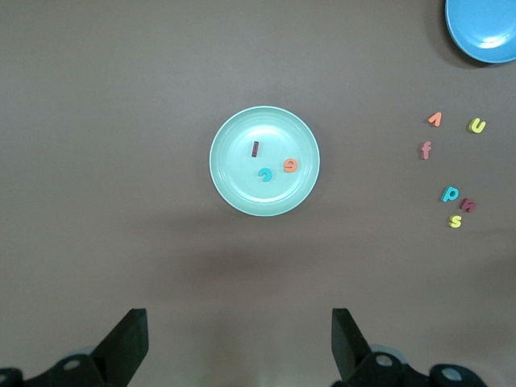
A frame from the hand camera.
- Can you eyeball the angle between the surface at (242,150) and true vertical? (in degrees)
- 89 deg
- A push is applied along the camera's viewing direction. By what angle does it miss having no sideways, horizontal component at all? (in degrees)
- 10 deg
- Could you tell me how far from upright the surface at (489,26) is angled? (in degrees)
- 90 deg
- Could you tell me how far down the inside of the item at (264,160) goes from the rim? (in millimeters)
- 18 mm
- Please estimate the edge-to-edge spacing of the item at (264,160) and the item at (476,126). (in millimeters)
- 297 mm
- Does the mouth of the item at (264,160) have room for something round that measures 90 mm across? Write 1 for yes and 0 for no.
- 1
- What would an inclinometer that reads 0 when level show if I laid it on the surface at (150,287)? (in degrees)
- 0 deg
